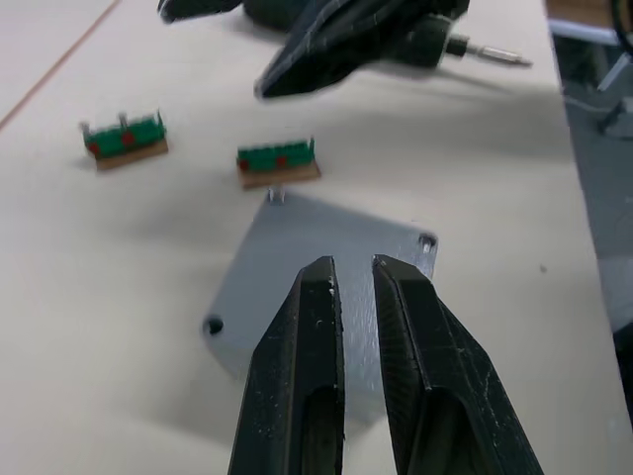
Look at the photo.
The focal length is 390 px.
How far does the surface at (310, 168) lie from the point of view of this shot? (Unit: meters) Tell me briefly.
Looks like 0.245 m.
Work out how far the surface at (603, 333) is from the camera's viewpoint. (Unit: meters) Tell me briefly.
About 0.206 m.
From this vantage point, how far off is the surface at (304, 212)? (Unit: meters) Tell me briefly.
About 0.161 m from the camera.
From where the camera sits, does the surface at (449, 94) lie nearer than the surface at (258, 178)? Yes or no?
no
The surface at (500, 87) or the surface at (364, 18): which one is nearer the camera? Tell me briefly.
The surface at (364, 18) is the nearer one.
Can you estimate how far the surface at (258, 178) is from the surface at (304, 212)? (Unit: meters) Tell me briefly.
About 0.086 m, straight-line.
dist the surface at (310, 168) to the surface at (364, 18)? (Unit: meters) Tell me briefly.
Straight line: 0.129 m.
